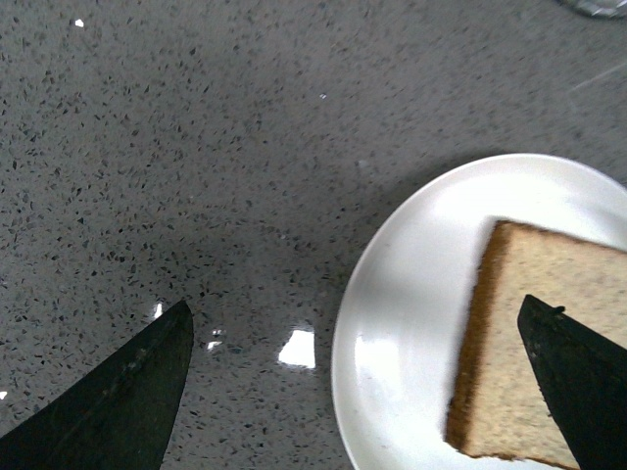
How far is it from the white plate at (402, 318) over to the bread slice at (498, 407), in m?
0.057
